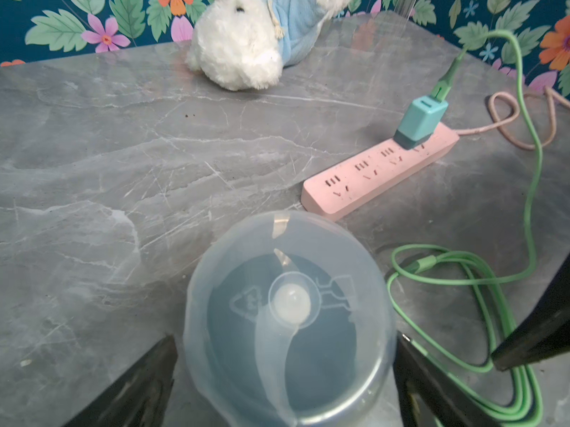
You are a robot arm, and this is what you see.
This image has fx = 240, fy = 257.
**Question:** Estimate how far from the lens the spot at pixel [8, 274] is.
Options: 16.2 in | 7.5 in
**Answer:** 7.5 in

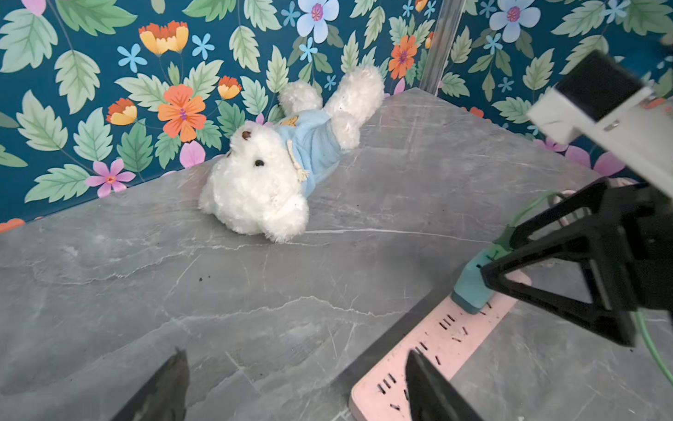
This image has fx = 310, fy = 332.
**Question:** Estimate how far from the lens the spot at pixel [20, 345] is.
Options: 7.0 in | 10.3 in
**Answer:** 10.3 in

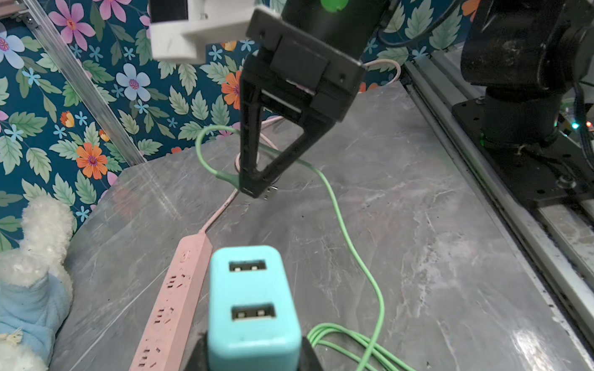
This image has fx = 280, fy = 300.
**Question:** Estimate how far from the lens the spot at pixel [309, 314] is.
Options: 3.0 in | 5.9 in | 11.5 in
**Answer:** 11.5 in

